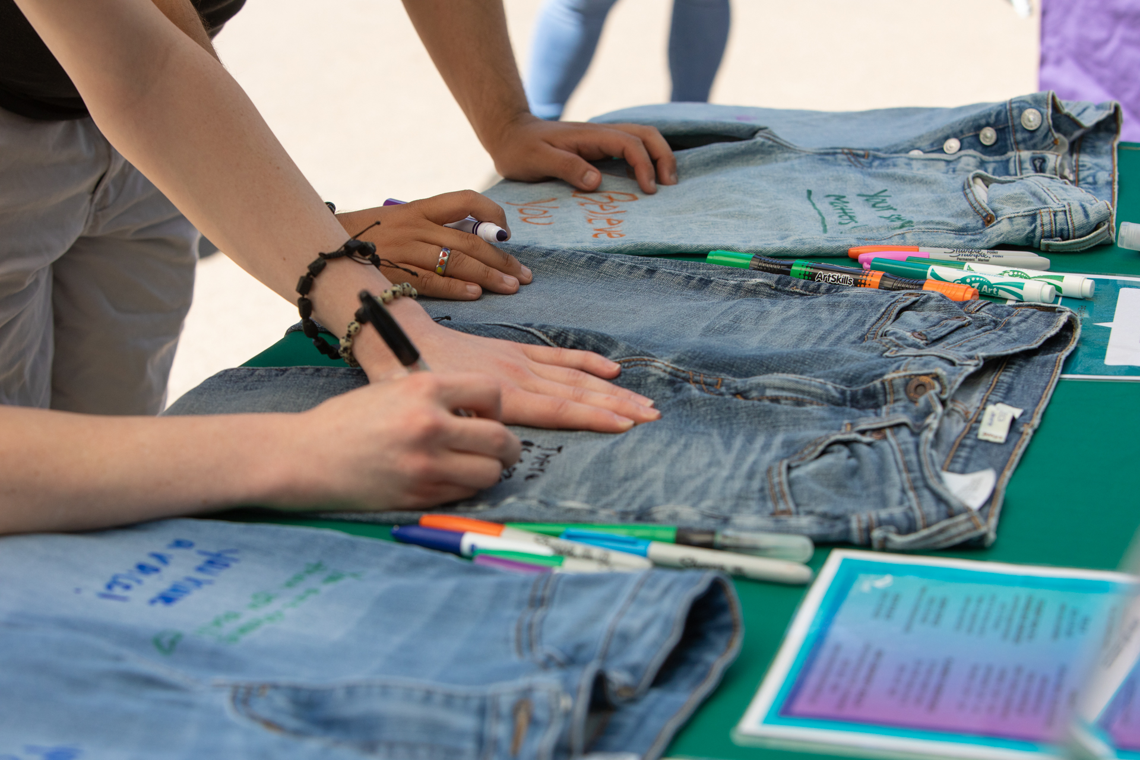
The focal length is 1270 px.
Is the blue marker located at (x=698, y=557) nearer the camera than the purple marker located at (x=963, y=257), or is it the reverse? Answer in a sentence.
The blue marker is closest.

Is the spot at pixel (x=755, y=204) nearer the camera than the green marker located at (x=693, y=537), or is it the reverse? Answer in a sentence.
The green marker located at (x=693, y=537) is closest.

Is the pair of jeans located at (x=749, y=404) nearer the camera than the spot at pixel (x=748, y=135), or is it the reverse? Answer in a sentence.
The pair of jeans located at (x=749, y=404) is closest.

Is the black beaded bracelet located at (x=318, y=267) nearer the camera than the spot at pixel (x=108, y=490), or is it the reverse? Answer in a sentence.
The spot at pixel (x=108, y=490) is closest.

What is the direct line distance between the pair of jeans located at (x=749, y=404) and the green marker located at (x=693, y=537)? Answer in a sentence.
It's about 12.1 centimeters.

